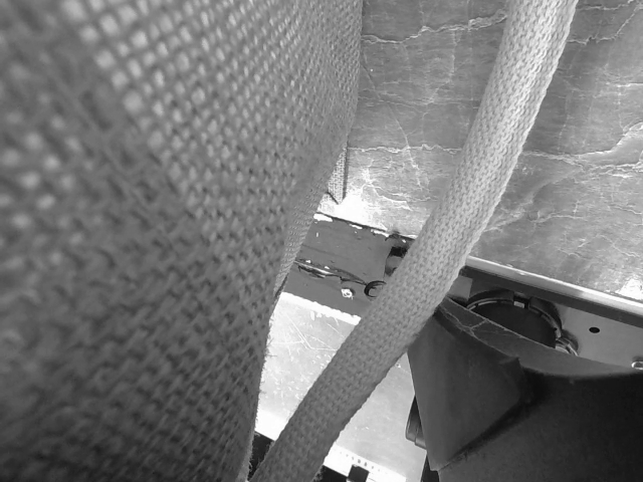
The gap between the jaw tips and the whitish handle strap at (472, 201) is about 69 mm.
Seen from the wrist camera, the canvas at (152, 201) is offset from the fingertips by 21 mm left.
